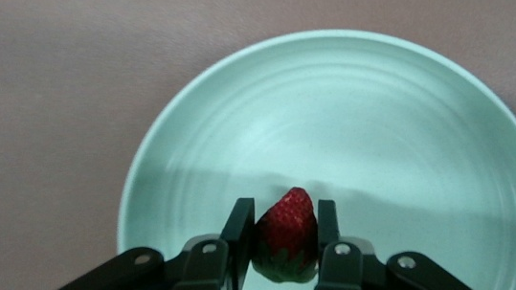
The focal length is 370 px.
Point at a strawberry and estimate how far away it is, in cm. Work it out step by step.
Position in the image: (286, 235)
Endpoints: (284, 194), (284, 281)
Span in pixels = 281 − 194 = 87 px
True span ≈ 3.3 cm
Distance = focal length × true span ÷ span in pixels = 370 × 3.3 ÷ 87 = 14.0 cm
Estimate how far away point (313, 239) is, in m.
0.142
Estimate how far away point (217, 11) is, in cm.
19.1
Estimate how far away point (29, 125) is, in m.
0.201
